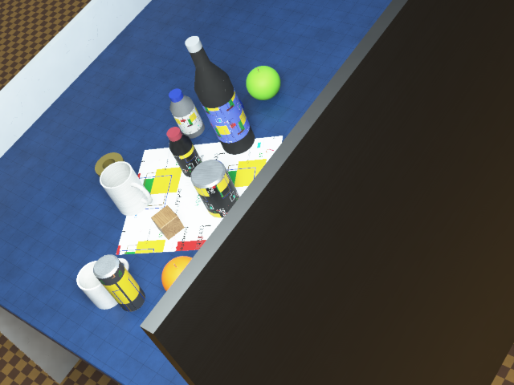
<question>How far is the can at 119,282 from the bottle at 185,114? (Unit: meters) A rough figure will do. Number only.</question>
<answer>0.5</answer>
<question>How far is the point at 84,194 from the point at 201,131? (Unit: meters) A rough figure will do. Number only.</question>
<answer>0.3</answer>
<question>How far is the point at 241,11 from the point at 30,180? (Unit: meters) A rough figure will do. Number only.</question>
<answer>0.7</answer>
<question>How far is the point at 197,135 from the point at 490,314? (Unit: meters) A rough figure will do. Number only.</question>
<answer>0.8</answer>
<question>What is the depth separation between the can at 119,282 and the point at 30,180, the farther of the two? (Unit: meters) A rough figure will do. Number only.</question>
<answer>0.4</answer>
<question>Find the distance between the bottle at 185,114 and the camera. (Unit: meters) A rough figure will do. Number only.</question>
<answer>1.7</answer>
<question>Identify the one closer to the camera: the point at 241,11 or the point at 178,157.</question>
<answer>point at 178,157</answer>
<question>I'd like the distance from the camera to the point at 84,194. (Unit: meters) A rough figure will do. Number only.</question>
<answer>1.8</answer>
